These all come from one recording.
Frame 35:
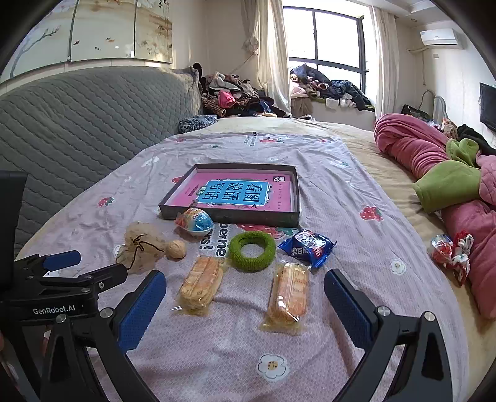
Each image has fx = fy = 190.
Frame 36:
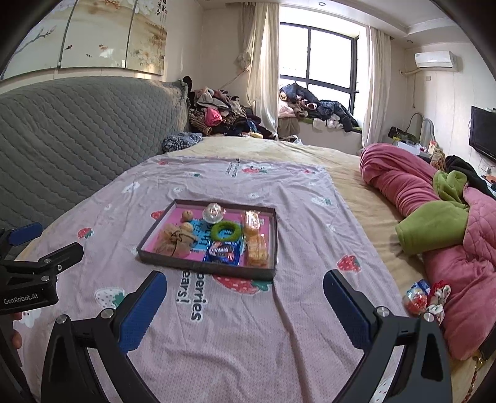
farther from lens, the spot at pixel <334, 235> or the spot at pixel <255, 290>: The spot at pixel <334, 235>.
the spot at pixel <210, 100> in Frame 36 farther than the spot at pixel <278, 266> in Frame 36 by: 135 cm.
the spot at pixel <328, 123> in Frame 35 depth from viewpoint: 137 cm.
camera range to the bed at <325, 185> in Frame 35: 48 cm.
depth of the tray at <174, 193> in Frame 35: 45 cm.
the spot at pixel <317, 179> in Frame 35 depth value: 50 cm.
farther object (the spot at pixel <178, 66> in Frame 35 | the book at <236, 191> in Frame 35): The spot at pixel <178, 66> in Frame 35.
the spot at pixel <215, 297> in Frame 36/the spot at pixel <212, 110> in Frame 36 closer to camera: The spot at pixel <215, 297> in Frame 36.
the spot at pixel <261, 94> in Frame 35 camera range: 215 cm.
